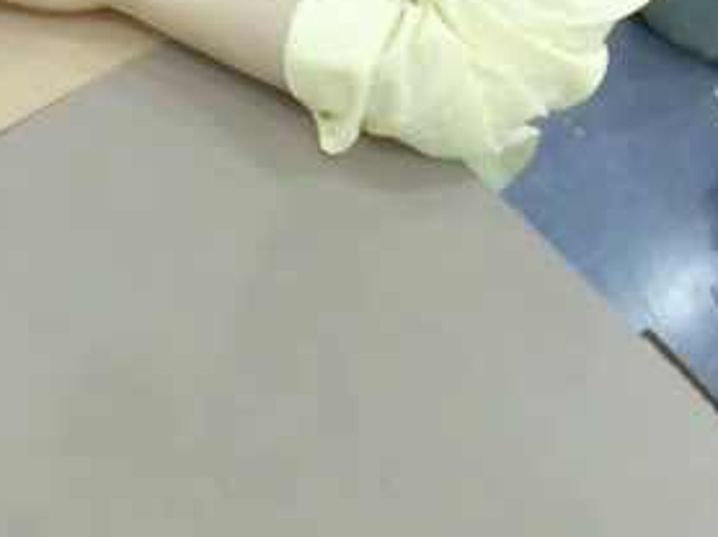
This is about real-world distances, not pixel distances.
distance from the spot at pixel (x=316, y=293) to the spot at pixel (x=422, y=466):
12.0 cm.
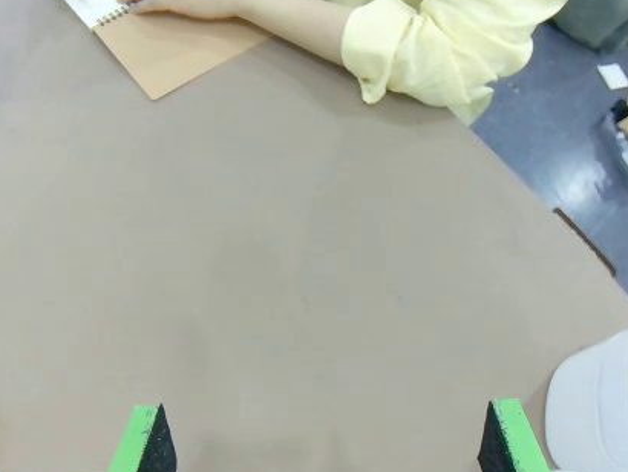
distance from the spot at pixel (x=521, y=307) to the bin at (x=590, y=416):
14.6 cm.
